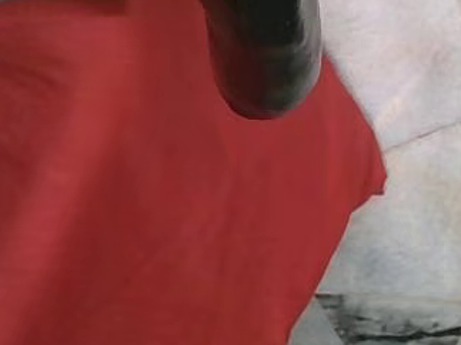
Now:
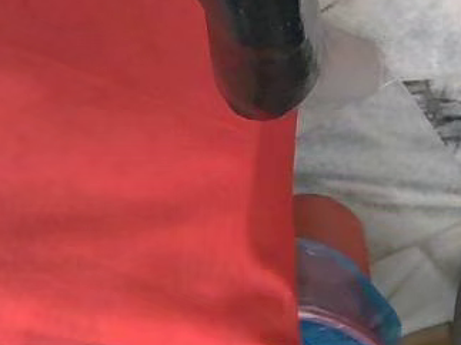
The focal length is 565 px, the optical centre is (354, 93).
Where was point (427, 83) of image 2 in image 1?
[341, 298]
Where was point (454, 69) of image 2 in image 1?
[372, 287]
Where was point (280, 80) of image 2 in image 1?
on the gripper
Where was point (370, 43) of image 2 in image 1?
hidden
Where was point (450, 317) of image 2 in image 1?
out of view
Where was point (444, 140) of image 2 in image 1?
out of view
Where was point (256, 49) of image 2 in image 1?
on the gripper
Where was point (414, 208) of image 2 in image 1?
out of view
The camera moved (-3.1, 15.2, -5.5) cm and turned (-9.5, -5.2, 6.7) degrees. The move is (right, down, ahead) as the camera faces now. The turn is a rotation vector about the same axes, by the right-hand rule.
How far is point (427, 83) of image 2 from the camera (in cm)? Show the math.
Same point in image 1: (341, 298)
Lens distortion: small
Without the rotation = (341, 298) rotated by (9.5, 5.2, -6.7) degrees = (410, 195)
Disparity in y = 195 - 83 = 112 px
Pixels from centre = 195 - 93 = 102 px
Depth = (focal length * move down - pixels from centre * move ahead) / disparity = (565 * 15.2 - 102 * (-5.5)) / 112 = (8588 - (-561)) / 112 = 9149 / 112 = 81.7 cm
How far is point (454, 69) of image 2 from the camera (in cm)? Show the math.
Same point in image 1: (372, 287)
Lens distortion: small
Without the rotation = (372, 287) rotated by (9.5, 5.2, -6.7) degrees = (438, 182)
Disparity in y = 182 - 69 = 113 px
Pixels from centre = 182 - 93 = 89 px
Depth = (focal length * move down - pixels from centre * move ahead) / disparity = (565 * 15.2 - 89 * (-5.5)) / 113 = (8588 - (-489.5)) / 113 = 9077.5 / 113 = 80.3 cm
